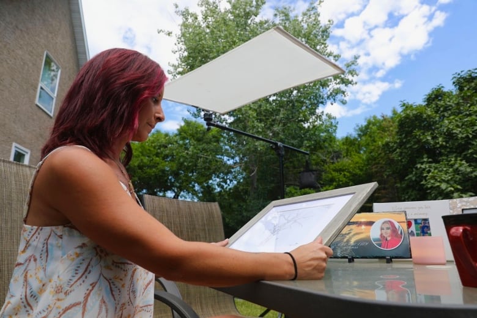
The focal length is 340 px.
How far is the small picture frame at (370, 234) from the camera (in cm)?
141.7
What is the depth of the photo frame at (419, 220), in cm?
147.9
